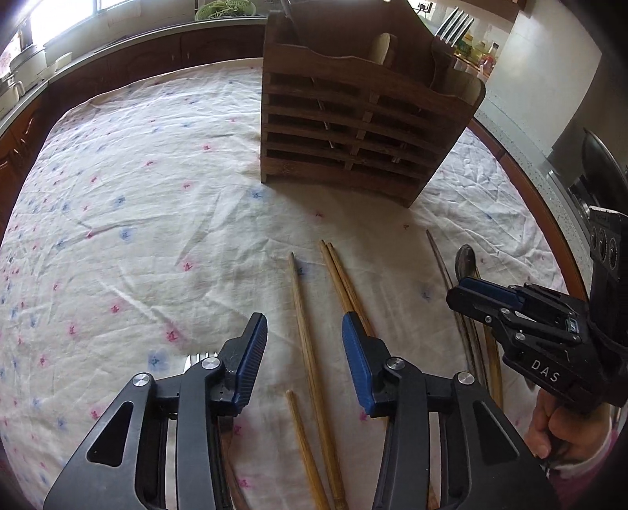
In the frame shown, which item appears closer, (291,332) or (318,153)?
(291,332)

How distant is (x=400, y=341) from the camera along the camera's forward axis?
0.484 feet

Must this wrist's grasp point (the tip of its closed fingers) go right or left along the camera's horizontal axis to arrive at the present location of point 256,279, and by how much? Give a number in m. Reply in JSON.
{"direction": "left", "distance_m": 0.029}

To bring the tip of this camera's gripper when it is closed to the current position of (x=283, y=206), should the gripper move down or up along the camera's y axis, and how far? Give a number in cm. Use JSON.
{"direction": "up", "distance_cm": 7.4}

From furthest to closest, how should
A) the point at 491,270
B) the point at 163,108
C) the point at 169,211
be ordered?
1. the point at 163,108
2. the point at 491,270
3. the point at 169,211

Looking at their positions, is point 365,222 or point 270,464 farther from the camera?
point 365,222

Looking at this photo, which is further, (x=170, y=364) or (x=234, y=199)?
(x=234, y=199)

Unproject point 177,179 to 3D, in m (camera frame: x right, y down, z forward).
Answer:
(-0.109, -0.069, 0.185)

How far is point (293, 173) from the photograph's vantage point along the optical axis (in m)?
0.190

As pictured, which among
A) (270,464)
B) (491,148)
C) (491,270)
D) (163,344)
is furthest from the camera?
(491,148)

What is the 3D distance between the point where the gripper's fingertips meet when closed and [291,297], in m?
0.024

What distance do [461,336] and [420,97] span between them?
178 mm

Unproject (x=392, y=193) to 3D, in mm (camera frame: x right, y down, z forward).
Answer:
(81, -57, 202)

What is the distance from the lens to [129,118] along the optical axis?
0.229 metres

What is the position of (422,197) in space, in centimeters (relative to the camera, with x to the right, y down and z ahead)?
(12.4, -6.2, 22.3)

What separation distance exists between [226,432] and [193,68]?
473 mm

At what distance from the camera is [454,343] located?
0.151 m

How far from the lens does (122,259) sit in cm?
14.2

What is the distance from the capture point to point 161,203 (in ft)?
0.559

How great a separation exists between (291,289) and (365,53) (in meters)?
0.189

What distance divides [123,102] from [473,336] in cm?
54.0

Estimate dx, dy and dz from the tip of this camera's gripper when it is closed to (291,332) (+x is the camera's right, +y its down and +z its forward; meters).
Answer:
(-0.006, 0.011, 0.010)

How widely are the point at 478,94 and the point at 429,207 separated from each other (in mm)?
130

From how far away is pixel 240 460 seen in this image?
0.318 feet

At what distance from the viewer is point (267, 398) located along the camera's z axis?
0.119 meters

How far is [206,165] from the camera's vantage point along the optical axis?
0.647ft

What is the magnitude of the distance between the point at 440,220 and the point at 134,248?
26.9 cm
